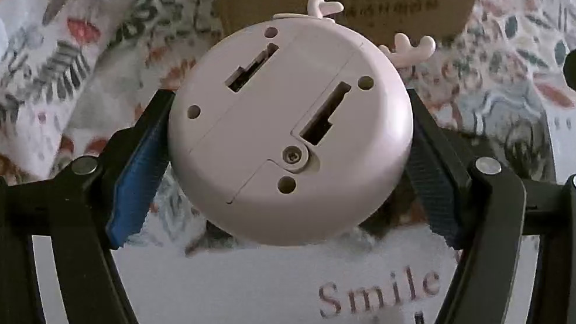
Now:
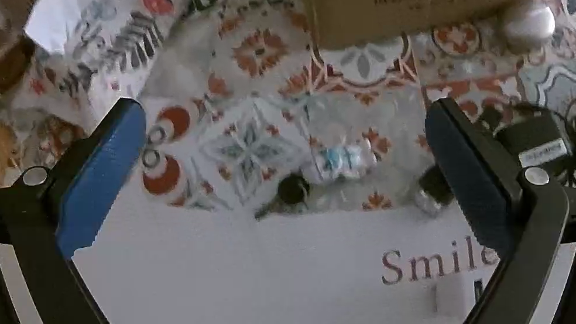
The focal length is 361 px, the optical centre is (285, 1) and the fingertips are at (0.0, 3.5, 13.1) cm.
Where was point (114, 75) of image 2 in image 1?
[41, 105]
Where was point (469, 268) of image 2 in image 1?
[410, 299]
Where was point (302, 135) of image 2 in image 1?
[229, 167]
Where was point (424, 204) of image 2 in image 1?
[358, 238]
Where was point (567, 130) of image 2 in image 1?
[507, 157]
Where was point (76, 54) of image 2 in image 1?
[4, 84]
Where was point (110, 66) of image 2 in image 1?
[36, 96]
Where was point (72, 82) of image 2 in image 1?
[0, 112]
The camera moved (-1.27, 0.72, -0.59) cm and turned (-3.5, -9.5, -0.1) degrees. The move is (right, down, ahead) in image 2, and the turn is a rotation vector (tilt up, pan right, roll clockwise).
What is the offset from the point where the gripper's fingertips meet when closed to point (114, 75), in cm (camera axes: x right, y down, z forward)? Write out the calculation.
Match in image 1: (41, 105)
Lens distortion: too large to triangulate
Depth: about 27.7 cm
Right of the camera: about -14.5 cm
Down from the camera: about 6.2 cm
Offset = (right, down, depth) - fingertips = (-14.5, 6.2, 27.7) - (0.0, 3.5, 13.1) = (-14.5, 2.7, 14.6) cm
Would closing now pinch that exact spot? no
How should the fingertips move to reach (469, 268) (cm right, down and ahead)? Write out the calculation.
Match in image 1: (410, 299)
Lens distortion: too large to triangulate
Depth: about 16.4 cm
Right of the camera: about 12.0 cm
Down from the camera: about 17.4 cm
Offset = (right, down, depth) - fingertips = (12.0, 17.4, 16.4) - (0.0, 3.5, 13.1) = (12.0, 13.9, 3.3) cm
Would closing now pinch that exact spot? no
